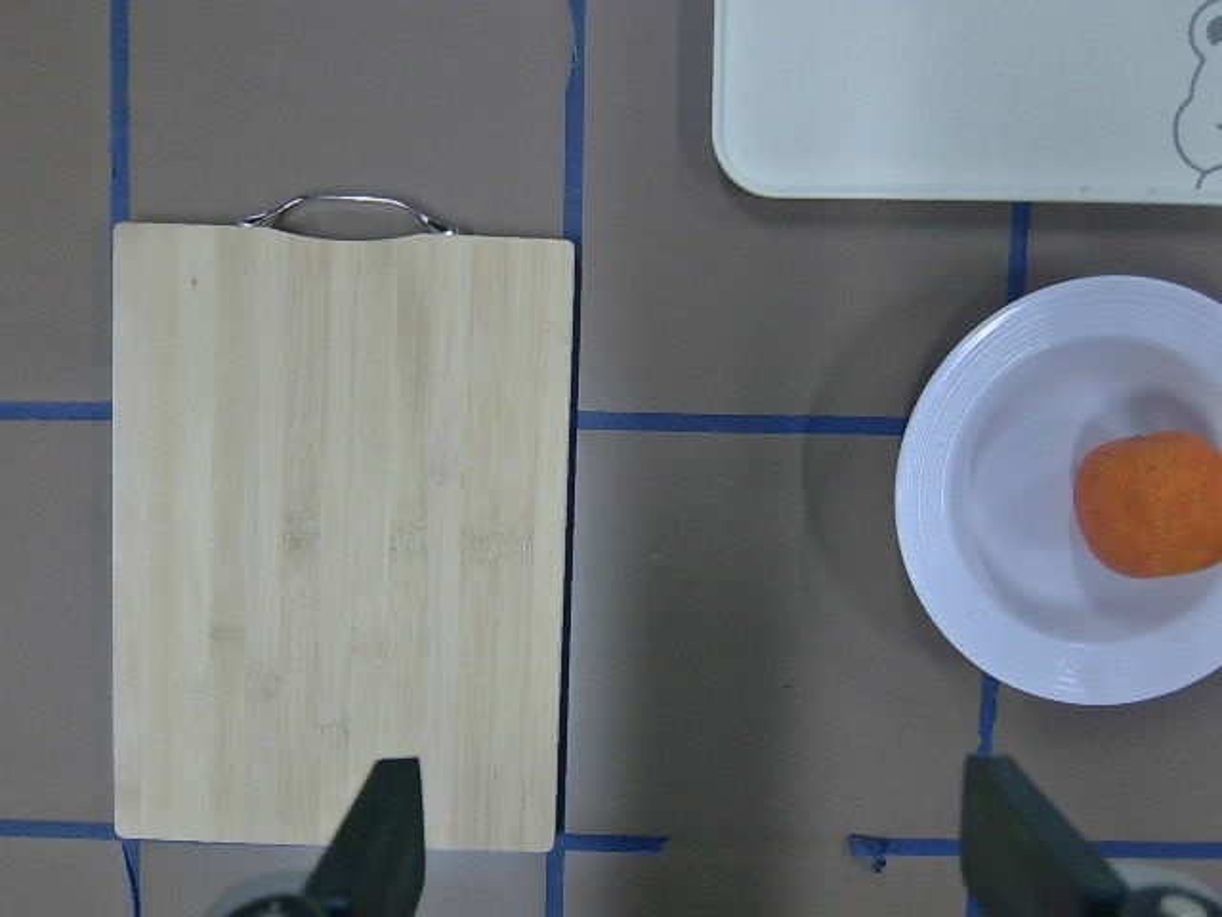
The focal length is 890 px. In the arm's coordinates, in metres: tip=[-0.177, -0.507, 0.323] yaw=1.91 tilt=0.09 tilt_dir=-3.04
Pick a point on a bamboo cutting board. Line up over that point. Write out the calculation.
Bamboo cutting board: pixel (340, 411)
Where the gripper would land: (632, 549)
Offset right in the picture ≈ -0.152 m
Offset up in the picture ≈ 0.078 m
Picture right, in the arm's axes = (cos(yaw), sin(yaw)) = (cos(1.91), sin(1.91)) = (-0.333, 0.943)
Picture up, in the arm's axes = (-sin(yaw), cos(yaw)) = (-0.943, -0.333)
Move = offset right · picture right + offset up · picture up = -0.152 · (-0.333, 0.943) + 0.078 · (-0.943, -0.333) = (-0.023, -0.169) m
Target = tip + move = (-0.177, -0.507) + (-0.023, -0.169) = (-0.200, -0.676) m
Distance to move = √((-0.023)² + (-0.169)²) = 0.171 m
Lined up to begin with (within 0.02 m)? 0.171 ≥ 0.02, so no
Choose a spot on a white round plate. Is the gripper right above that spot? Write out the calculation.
White round plate: pixel (1093, 362)
Where the gripper would land: (632, 549)
Offset right in the picture ≈ 0.242 m
Offset up in the picture ≈ 0.095 m
Picture right, in the arm's axes = (cos(yaw), sin(yaw)) = (cos(1.91), sin(1.91)) = (-0.333, 0.943)
Picture up, in the arm's axes = (-sin(yaw), cos(yaw)) = (-0.943, -0.333)
Move = offset right · picture right + offset up · picture up = 0.242 · (-0.333, 0.943) + 0.095 · (-0.943, -0.333) = (-0.170, 0.197) m
Target = tip + move = (-0.177, -0.507) + (-0.170, 0.197) = (-0.347, -0.310) m
Distance to move = √((-0.170)² + 0.197²) = 0.260 m
Lined up (within 0.02 m)? 0.260 ≥ 0.02, so no
